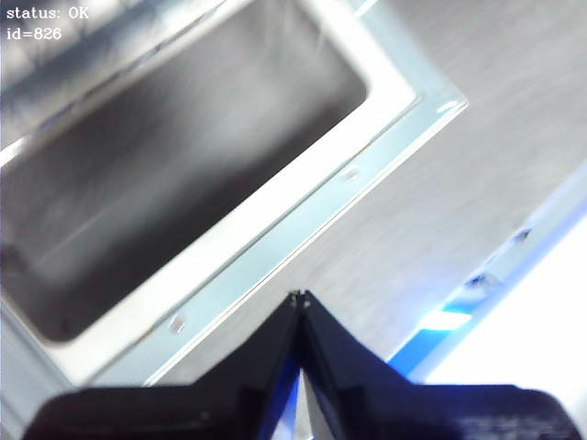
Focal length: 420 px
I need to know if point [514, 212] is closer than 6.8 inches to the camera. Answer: no
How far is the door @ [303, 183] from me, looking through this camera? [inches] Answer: 9.8
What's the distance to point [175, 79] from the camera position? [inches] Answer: 11.0
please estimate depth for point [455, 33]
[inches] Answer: 12.9
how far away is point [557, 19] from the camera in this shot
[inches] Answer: 13.8
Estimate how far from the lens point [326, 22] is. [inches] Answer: 12.0
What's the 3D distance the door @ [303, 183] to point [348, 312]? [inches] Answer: 3.9
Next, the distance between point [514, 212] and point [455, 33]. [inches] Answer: 5.8
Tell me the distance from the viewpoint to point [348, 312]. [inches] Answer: 11.4
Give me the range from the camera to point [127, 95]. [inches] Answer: 10.7
